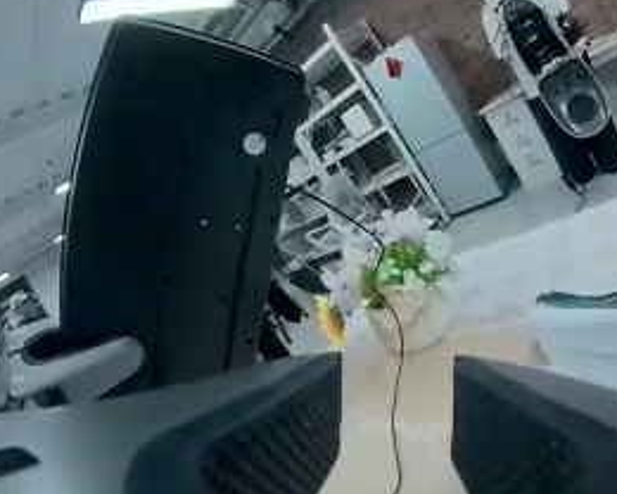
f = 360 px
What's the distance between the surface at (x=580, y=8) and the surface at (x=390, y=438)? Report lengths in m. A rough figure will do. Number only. 3.2
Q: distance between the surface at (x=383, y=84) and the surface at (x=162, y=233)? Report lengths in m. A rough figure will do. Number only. 2.8
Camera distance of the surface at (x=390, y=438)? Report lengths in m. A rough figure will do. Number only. 0.4
